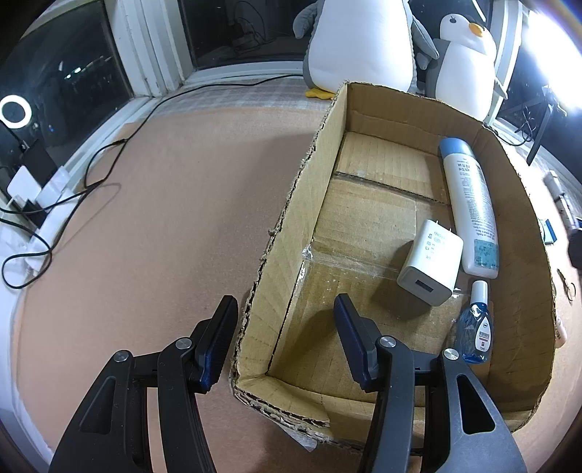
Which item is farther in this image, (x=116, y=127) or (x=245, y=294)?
(x=116, y=127)

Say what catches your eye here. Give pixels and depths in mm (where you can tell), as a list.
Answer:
- small blue bottle [475, 328]
- box [287, 233]: 98 mm
- white charger [431, 267]: 109 mm
- blue cap [455, 147]: 157 mm

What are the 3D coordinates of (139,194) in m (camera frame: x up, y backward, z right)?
(0.053, -0.200, -0.161)

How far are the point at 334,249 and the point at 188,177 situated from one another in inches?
6.32

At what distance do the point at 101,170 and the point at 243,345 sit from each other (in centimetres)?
34.9

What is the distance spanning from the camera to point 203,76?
375mm

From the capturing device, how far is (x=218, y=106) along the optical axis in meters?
0.292

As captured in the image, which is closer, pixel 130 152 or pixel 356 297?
pixel 356 297

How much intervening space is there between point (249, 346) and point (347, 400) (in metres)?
0.073

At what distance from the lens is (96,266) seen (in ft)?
0.516

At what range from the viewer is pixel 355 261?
143mm

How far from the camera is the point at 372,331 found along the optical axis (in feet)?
0.273

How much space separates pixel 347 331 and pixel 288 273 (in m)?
0.042

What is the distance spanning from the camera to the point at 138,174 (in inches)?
8.60

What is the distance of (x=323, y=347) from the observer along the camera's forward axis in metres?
0.116

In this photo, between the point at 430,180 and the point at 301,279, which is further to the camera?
the point at 430,180

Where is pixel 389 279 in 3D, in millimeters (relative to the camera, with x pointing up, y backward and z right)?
(-24, -134, 67)

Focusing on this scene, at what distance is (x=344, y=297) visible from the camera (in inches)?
4.41
